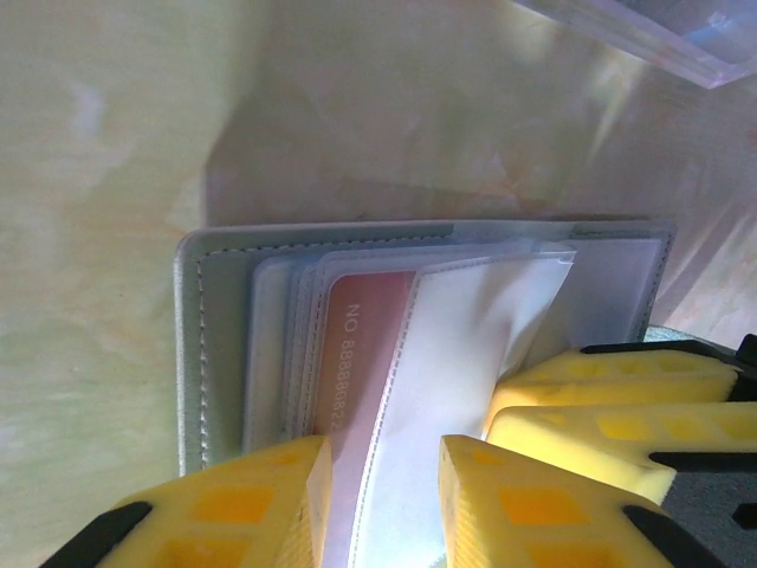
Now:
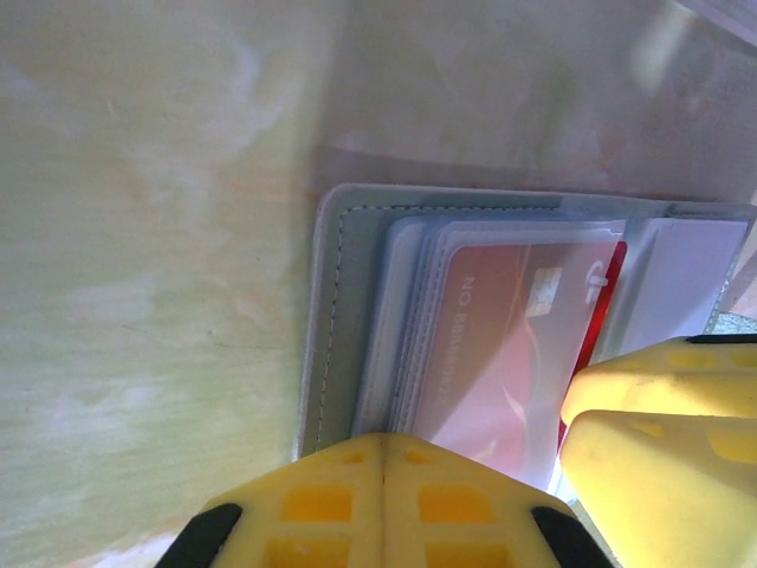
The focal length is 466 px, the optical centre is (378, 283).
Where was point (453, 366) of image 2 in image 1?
[342, 395]
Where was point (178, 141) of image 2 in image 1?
[13, 182]
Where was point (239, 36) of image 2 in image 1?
[75, 74]
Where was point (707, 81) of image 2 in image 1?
[619, 103]
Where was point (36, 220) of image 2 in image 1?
out of view
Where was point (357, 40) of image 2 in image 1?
[216, 75]
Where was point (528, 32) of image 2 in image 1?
[412, 61]
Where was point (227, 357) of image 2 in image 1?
[95, 394]
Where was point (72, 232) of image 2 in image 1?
out of view
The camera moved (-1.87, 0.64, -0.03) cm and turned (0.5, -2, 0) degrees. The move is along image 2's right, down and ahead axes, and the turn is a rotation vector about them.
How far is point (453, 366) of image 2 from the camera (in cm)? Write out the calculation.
Match in image 1: (342, 395)
Lens distortion: small
With the camera's turn undone = (342, 395) rotated by (-0.5, 2, 0) degrees = (358, 399)
Parallax in x = 358 - 453 = -95 px
Pixels from centre = 358 - 378 = -20 px
Depth = (focal length * move right - pixels from centre * move ahead) / parallax = (466 * (-1.87) - (-20) * (-0.03)) / (-95) = (-871.42 - 0.6) / (-95) = -872.02 / (-95) = 9.2 cm
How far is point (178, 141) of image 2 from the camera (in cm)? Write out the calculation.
Match in image 1: (13, 182)
Lens distortion: small
With the camera's turn undone = (13, 182) rotated by (-0.5, 2, 0) degrees = (39, 189)
Parallax in x = 39 - 178 = -139 px
Pixels from centre = 39 - 378 = -339 px
Depth = (focal length * move right - pixels from centre * move ahead) / parallax = (466 * (-1.87) - (-339) * (-0.03)) / (-139) = (-871.42 - 10.17) / (-139) = -881.59 / (-139) = 6.3 cm
